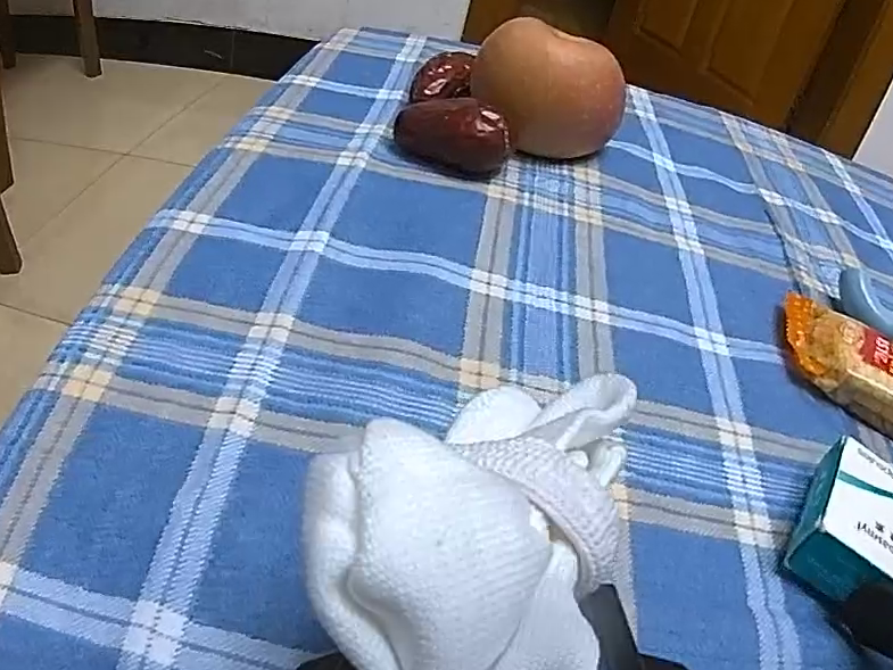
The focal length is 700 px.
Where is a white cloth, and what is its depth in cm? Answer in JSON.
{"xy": [449, 561], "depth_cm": 8.6}
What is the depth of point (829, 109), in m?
1.439
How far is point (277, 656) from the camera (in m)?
0.141
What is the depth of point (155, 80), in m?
1.461
